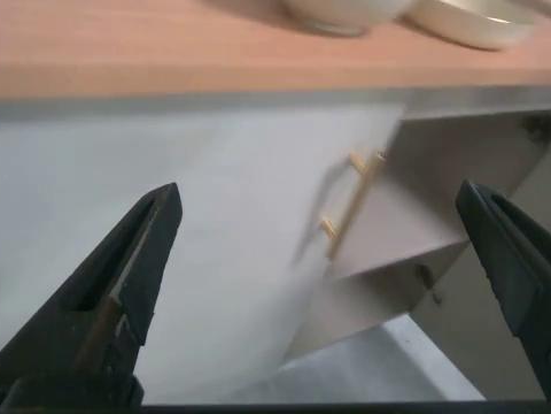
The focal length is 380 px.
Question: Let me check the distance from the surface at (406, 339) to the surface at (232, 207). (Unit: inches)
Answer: approx. 31.8 in

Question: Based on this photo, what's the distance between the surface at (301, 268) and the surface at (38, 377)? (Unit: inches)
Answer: approx. 15.5 in

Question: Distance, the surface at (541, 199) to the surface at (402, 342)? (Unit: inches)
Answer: approx. 20.2 in

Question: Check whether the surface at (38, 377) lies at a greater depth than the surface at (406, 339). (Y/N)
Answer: N

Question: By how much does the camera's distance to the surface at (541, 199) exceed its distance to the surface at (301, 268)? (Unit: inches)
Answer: approx. 4.9 in

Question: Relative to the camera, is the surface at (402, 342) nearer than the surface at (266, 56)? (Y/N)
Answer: N

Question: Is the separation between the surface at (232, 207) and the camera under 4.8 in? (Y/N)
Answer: N

